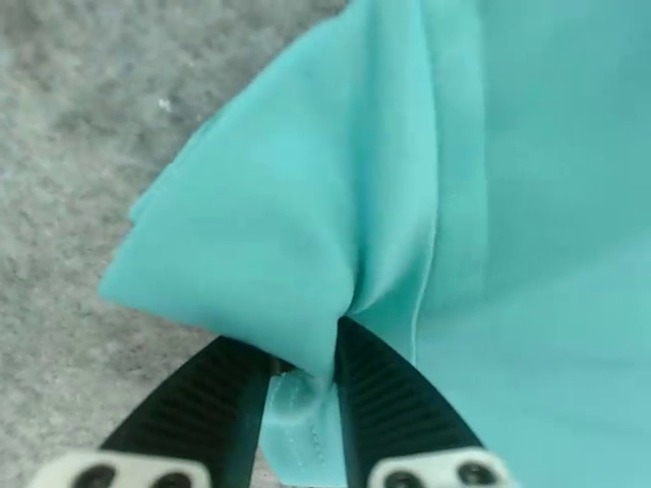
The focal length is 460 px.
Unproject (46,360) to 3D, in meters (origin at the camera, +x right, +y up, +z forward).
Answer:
(-0.084, -0.034, 0.134)

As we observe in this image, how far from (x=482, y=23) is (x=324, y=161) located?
0.122 feet

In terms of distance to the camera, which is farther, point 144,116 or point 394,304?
point 394,304

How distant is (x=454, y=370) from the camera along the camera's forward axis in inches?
5.34

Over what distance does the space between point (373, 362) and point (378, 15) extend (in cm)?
7.1

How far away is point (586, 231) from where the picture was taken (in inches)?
4.07

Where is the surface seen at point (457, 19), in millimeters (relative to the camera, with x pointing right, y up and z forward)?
(20, 38, 77)

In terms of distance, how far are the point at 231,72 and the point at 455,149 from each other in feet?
0.150

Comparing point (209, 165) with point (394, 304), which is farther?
point (394, 304)

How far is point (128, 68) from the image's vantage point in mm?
82

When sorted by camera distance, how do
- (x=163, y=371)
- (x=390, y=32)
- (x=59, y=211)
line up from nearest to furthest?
1. (x=390, y=32)
2. (x=59, y=211)
3. (x=163, y=371)

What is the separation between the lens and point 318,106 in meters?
0.086

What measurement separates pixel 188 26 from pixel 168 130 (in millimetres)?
20

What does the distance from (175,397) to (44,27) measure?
71mm

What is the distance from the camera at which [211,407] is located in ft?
0.297

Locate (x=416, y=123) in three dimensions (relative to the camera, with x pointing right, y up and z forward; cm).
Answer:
(1.5, 2.3, 8.6)

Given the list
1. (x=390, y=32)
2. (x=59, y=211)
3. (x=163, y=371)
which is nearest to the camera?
(x=390, y=32)

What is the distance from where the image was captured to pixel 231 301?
11.2cm

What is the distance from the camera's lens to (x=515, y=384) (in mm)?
139

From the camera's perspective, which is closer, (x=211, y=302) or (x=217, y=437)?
(x=217, y=437)

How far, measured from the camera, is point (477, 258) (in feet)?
0.359

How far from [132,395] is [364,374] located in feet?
0.263

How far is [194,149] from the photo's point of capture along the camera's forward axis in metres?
0.090
